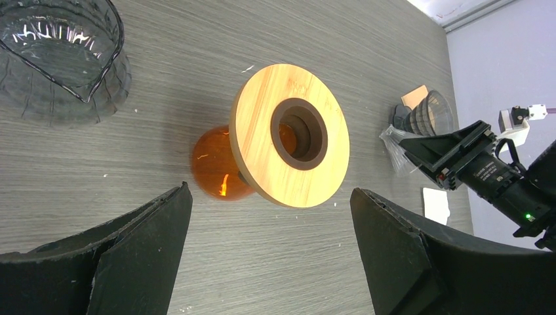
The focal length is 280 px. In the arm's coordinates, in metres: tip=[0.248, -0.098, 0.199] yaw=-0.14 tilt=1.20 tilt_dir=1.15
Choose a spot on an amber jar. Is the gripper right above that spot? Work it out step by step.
Amber jar: pixel (213, 174)
Going straight down, the gripper lands at: (168, 210)
Offset right in the image ≈ 0.029 m
Offset up in the image ≈ 0.036 m
Image right, in the arm's axes = (cos(yaw), sin(yaw)) = (cos(-0.14), sin(-0.14)) = (0.990, -0.140)
Image up, in the arm's axes = (-sin(yaw), cos(yaw)) = (0.140, 0.990)
Move = offset right × image right + offset up × image up = 0.029 × (0.990, -0.140) + 0.036 × (0.140, 0.990) = (0.034, 0.032) m
Goal = tip + move = (0.248, -0.098) + (0.034, 0.032) = (0.282, -0.066) m
Distance to move = √(0.034² + 0.032²) = 0.047 m
Lined up (within 0.02 m)? 0.047 ≥ 0.02, so no
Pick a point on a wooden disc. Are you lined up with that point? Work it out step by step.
Wooden disc: pixel (291, 134)
Going straight down, the gripper lands at: (168, 210)
Offset right in the image ≈ 0.070 m
Offset up in the image ≈ 0.065 m
Image right, in the arm's axes = (cos(yaw), sin(yaw)) = (cos(-0.14), sin(-0.14)) = (0.990, -0.140)
Image up, in the arm's axes = (-sin(yaw), cos(yaw)) = (0.140, 0.990)
Move = offset right × image right + offset up × image up = 0.070 × (0.990, -0.140) + 0.065 × (0.140, 0.990) = (0.078, 0.055) m
Goal = tip + move = (0.248, -0.098) + (0.078, 0.055) = (0.326, -0.043) m
Distance to move = √(0.078² + 0.055²) = 0.095 m
Lined up (within 0.02 m)? 0.095 ≥ 0.02, so no
